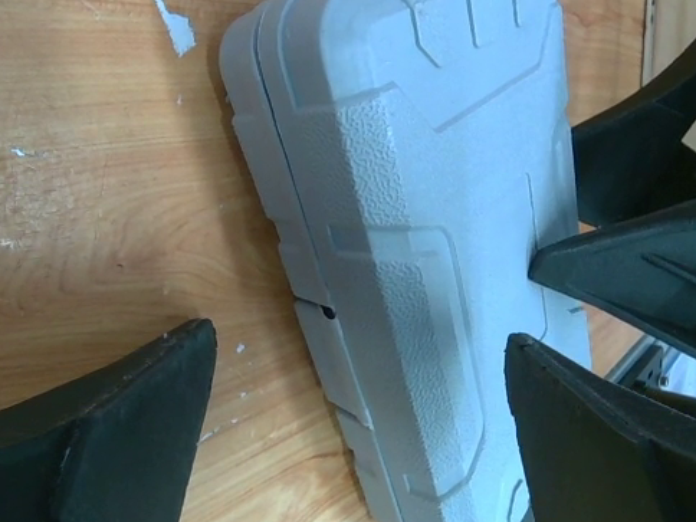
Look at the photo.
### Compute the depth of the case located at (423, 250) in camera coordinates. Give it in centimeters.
Approx. 13.8 cm.

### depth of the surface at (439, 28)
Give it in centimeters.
Approx. 13.4 cm.

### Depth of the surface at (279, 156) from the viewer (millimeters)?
Approx. 135 mm.

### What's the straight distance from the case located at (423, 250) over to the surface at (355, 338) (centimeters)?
Approx. 3.1 cm.

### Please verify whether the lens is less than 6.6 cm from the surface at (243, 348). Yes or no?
No.

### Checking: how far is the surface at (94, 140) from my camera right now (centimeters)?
Approx. 12.6 cm.

